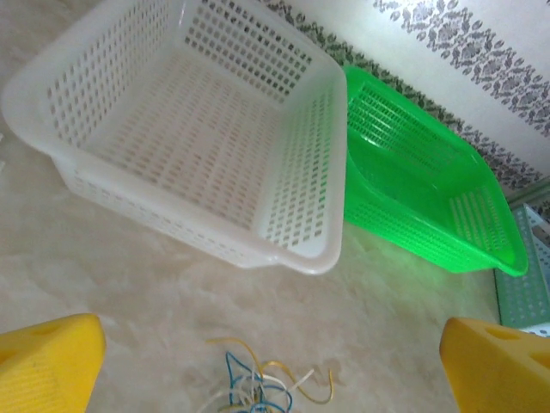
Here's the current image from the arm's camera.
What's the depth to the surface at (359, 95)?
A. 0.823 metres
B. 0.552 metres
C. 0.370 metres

B

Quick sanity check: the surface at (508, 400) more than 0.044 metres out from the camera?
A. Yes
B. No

A

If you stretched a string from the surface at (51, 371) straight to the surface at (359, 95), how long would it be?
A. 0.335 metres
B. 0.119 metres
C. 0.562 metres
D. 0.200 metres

C

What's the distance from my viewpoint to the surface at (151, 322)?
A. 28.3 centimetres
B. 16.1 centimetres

A

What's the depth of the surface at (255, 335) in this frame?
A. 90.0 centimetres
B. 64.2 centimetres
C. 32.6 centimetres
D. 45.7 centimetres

C

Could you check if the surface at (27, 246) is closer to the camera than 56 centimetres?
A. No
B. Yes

B

